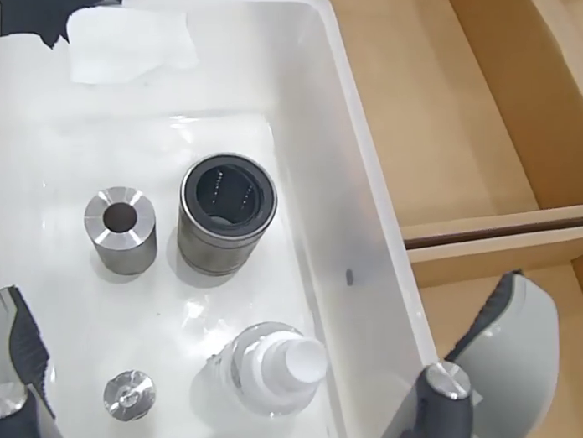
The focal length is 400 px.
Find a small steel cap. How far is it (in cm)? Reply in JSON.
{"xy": [128, 394], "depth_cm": 20.1}
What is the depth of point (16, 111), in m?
0.271
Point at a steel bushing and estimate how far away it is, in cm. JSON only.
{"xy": [121, 231], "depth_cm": 23.0}
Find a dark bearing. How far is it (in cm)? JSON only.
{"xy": [225, 202], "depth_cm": 24.4}
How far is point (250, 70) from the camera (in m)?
0.272
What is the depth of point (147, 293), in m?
0.261
